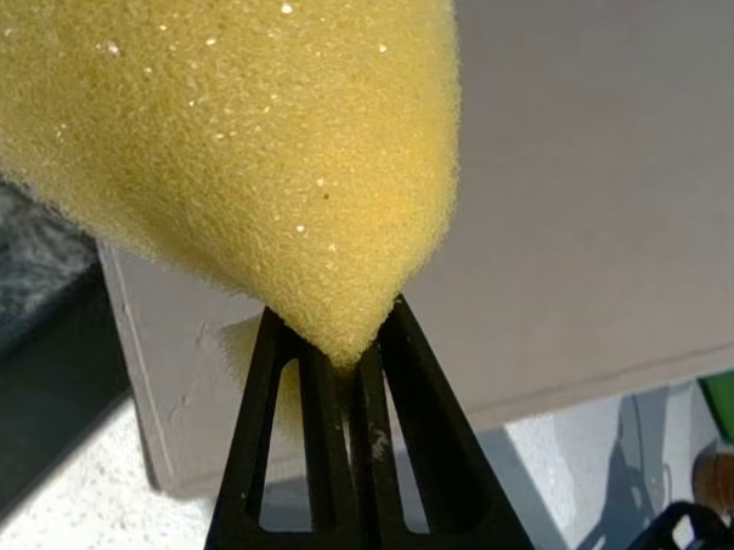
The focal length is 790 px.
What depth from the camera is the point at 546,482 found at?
650 millimetres

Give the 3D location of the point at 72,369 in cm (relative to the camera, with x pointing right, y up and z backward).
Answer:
(-21.5, -6.9, -55.3)

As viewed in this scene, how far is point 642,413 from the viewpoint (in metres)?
0.768

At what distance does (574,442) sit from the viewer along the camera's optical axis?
683mm

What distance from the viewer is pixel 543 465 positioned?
649 millimetres

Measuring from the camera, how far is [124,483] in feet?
1.217

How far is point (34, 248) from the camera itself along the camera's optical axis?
0.572m

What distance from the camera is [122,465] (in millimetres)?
371

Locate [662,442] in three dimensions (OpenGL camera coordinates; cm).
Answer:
(28.1, -16.3, -78.8)

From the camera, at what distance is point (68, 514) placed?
347 mm

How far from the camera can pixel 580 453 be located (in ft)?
2.250
